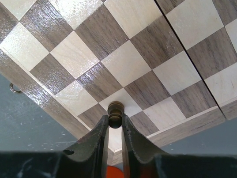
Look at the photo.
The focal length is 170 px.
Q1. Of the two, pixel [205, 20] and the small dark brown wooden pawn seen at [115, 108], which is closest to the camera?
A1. pixel [205, 20]

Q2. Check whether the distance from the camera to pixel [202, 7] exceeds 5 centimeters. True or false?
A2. True.

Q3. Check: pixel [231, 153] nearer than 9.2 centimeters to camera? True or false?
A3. False.

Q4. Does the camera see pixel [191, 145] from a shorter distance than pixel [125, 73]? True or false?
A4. False.

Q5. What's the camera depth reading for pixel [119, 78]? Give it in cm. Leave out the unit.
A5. 14.8

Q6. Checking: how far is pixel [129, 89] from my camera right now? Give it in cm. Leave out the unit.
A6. 15.3

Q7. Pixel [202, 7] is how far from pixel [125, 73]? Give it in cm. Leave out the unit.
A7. 7.1

